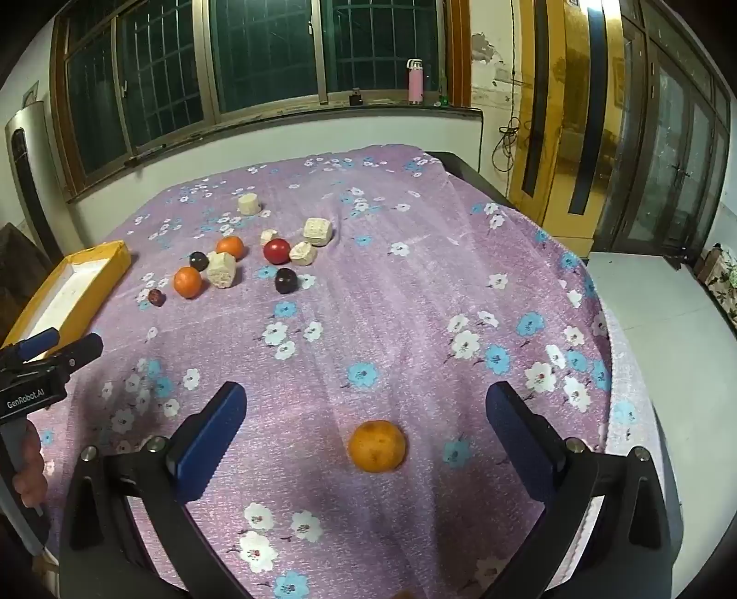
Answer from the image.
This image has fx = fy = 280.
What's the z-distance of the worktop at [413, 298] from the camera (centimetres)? 24.5cm
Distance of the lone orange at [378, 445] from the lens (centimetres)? 13.5cm
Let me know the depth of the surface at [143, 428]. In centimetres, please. 15.7cm
